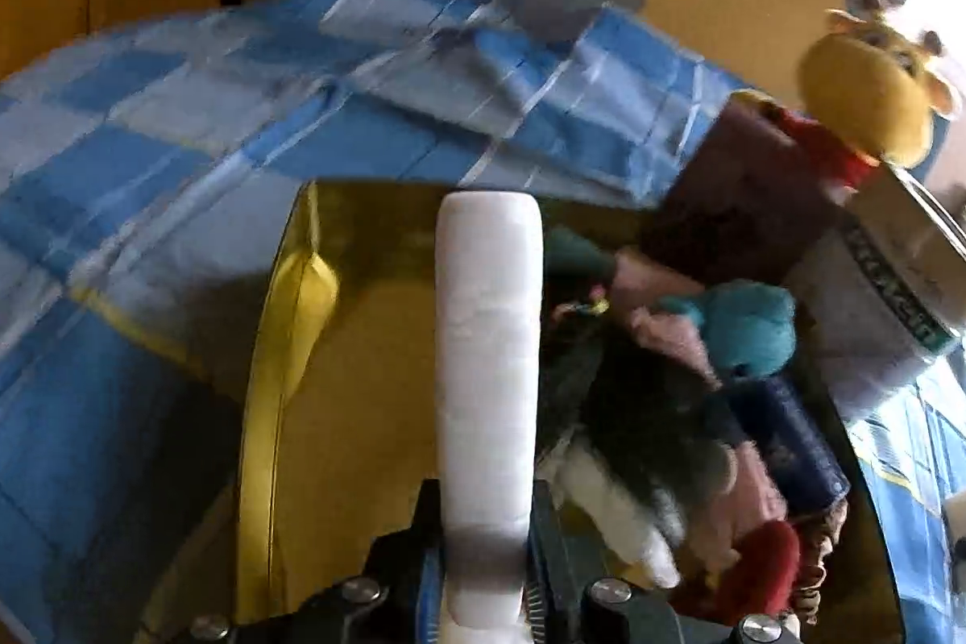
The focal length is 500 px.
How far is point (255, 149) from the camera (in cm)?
31.3
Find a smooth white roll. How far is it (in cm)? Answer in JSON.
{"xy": [487, 231], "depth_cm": 7.9}
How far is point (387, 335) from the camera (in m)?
0.245
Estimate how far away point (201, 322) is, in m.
0.223
